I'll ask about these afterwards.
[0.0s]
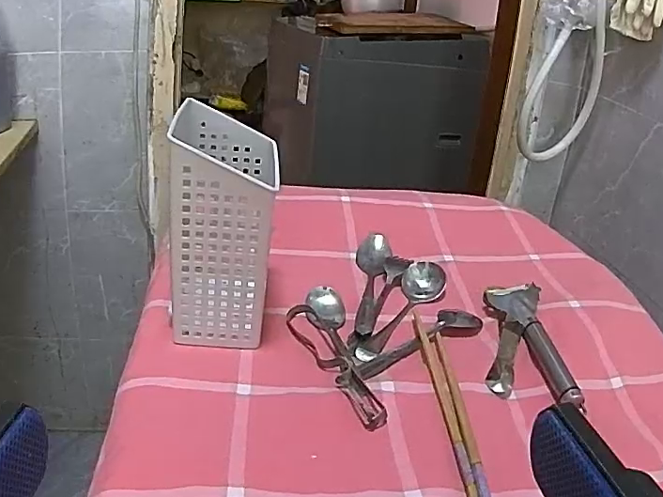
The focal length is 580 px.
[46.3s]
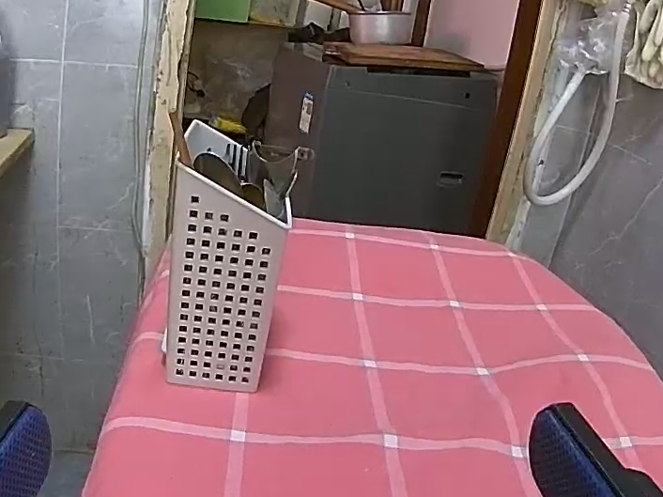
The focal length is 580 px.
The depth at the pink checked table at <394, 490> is 33.6 cm.
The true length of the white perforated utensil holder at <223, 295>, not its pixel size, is 18.9 cm.
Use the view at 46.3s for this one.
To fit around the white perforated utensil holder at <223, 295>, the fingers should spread 7.4 cm.
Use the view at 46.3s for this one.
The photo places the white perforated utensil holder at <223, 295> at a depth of 38.4 cm.
